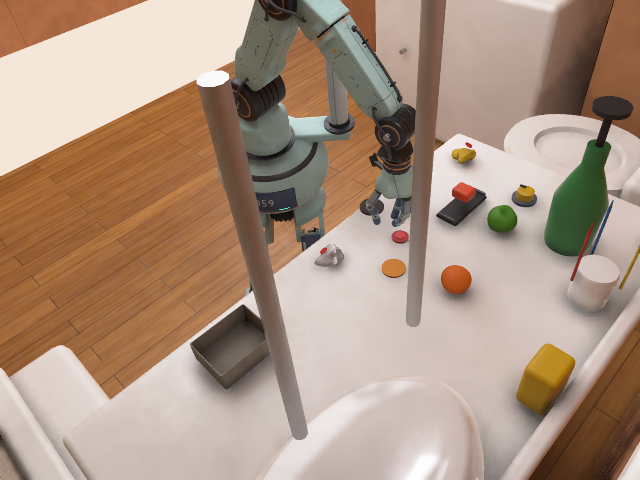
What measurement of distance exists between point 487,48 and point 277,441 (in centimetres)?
212.8

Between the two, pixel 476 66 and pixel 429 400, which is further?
pixel 476 66

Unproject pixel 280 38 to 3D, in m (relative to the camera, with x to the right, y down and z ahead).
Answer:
(-0.082, -0.419, 1.102)

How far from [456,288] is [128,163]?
250.6 cm

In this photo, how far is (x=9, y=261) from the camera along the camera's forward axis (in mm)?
2608

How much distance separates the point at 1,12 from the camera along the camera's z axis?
421.8cm

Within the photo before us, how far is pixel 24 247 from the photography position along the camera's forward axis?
2.672 meters

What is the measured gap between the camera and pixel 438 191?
141.0 cm

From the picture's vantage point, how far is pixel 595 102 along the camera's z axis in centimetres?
100.5

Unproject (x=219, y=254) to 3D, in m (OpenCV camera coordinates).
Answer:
(-0.478, 0.069, 2.518)

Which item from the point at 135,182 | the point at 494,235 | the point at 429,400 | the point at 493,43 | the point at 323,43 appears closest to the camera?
the point at 429,400

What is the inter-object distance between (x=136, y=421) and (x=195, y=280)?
4.682 ft

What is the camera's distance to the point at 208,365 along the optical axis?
3.387 feet

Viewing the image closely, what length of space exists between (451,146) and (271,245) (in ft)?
3.934

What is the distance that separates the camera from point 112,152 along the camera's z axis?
10.561 feet

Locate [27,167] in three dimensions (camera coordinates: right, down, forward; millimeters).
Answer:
(-1757, -436, 3182)

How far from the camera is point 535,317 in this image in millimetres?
1101

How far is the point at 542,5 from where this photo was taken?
2.176 m

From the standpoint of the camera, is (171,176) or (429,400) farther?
(171,176)

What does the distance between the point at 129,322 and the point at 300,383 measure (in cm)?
146.0

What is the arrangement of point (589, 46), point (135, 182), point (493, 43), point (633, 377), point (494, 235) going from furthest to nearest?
1. point (135, 182)
2. point (589, 46)
3. point (493, 43)
4. point (633, 377)
5. point (494, 235)

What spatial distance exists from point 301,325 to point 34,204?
2379 mm

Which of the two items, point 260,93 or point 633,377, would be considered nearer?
point 260,93
